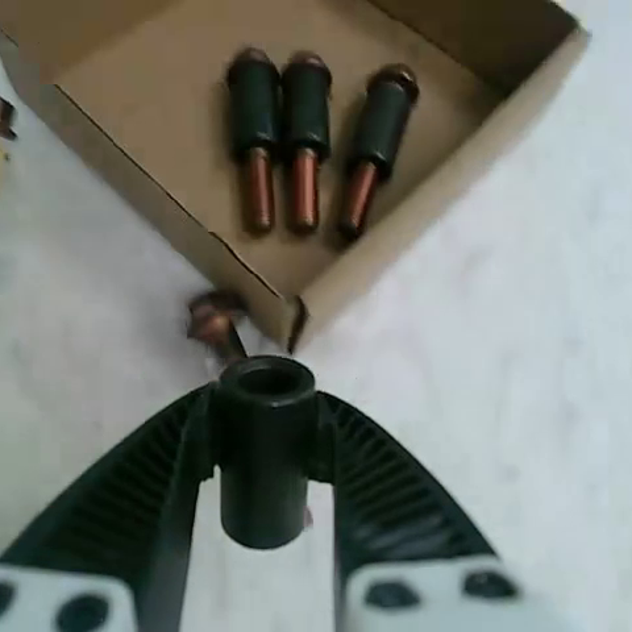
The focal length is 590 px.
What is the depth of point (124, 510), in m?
0.091
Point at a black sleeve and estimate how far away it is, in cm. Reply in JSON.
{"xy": [265, 456], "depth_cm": 11.7}
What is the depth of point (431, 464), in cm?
18.9
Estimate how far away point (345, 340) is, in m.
0.202
